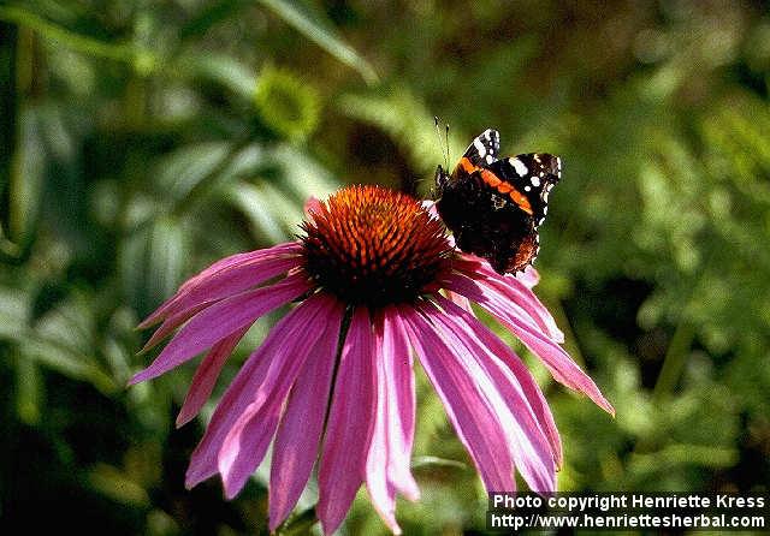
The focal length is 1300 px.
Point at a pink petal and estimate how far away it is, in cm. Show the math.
Position in the image: (301, 427)
Opposite edges: (272, 530), (335, 311)
Span in pixels = √((335 - 272)² + (530 - 311)²) = 228 px
Physical span ≈ 4.7 cm
Distance = focal length × physical span / span in pixels = 1300 × 4.7 / 228 = 26.8 cm
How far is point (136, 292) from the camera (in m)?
0.39
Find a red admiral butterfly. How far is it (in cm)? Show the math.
Position in the image: (497, 202)
Opposite edges: (491, 129), (503, 273)
Span in pixels = √((503 - 491)² + (273 - 129)²) = 144 px
Physical span ≈ 3.6 cm
Distance = focal length × physical span / span in pixels = 1300 × 3.6 / 144 = 32.5 cm
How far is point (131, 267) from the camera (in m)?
0.39
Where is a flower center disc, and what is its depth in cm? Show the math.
Position in the image: (374, 246)
Opposite edges: (303, 237), (449, 255)
Span in pixels = √((449 - 303)² + (255 - 237)²) = 147 px
Physical span ≈ 3.6 cm
Distance = focal length × physical span / span in pixels = 1300 × 3.6 / 147 = 31.8 cm
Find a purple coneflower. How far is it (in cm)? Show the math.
Position in the image: (363, 359)
Opposite edges: (147, 345), (594, 385)
Span in pixels = √((594 - 147)² + (385 - 345)²) = 449 px
Physical span ≈ 10.0 cm
Distance = focal length × physical span / span in pixels = 1300 × 10.0 / 449 = 29.0 cm
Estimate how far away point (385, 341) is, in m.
0.29
